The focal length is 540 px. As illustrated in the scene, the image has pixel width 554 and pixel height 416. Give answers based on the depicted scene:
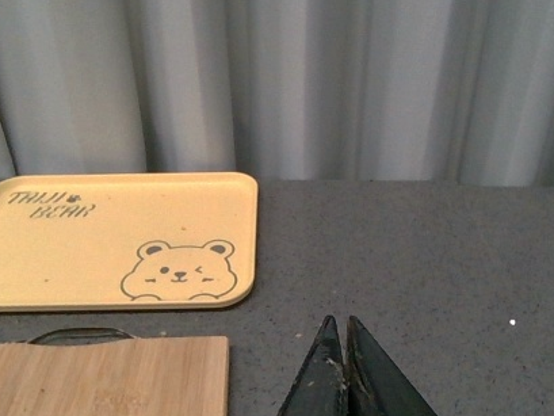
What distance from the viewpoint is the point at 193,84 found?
2.000 ft

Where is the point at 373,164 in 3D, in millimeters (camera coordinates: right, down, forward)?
(122, -55, 685)

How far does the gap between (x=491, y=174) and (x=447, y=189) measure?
0.072 m

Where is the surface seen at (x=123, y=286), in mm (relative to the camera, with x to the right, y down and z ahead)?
(-141, 73, 498)

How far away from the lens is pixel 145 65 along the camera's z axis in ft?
2.034

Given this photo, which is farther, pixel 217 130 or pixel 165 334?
pixel 217 130

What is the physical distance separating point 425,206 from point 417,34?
7.54 inches

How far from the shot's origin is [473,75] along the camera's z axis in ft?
2.080

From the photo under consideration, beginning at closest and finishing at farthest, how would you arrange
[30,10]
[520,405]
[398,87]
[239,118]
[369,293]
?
[520,405] < [369,293] < [30,10] < [398,87] < [239,118]

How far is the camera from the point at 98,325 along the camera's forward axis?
460 mm

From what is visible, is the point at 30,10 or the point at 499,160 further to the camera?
the point at 499,160

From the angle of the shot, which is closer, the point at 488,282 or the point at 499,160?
the point at 488,282

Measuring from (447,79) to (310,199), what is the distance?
20.9 centimetres

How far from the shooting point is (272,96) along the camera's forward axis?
63.8 centimetres

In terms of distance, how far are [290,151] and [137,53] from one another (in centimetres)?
21.1

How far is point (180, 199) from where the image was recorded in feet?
2.076

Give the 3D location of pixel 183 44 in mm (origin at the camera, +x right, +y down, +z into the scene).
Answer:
(-101, -177, 585)

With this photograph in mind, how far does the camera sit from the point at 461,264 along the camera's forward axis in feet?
1.717

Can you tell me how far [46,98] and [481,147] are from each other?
0.525 m

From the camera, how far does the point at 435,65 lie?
0.597 m

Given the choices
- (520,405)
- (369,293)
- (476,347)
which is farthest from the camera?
(369,293)

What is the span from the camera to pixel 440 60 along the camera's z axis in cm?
59.4

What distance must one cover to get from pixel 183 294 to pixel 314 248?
5.65 inches
